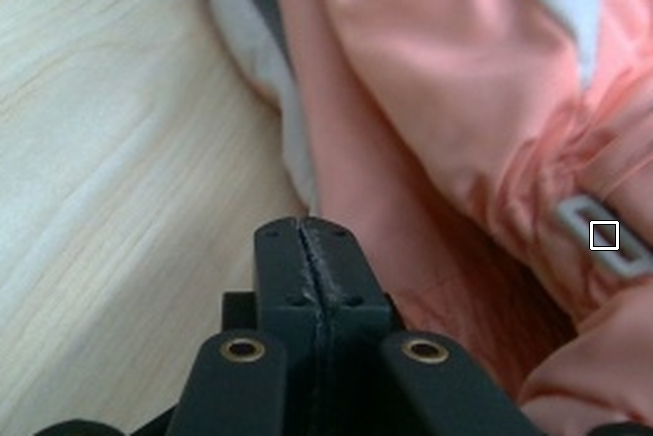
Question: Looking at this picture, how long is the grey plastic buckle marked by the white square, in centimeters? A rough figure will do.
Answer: 2 cm

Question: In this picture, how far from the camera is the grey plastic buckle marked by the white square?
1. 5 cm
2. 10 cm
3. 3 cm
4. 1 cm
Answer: 2

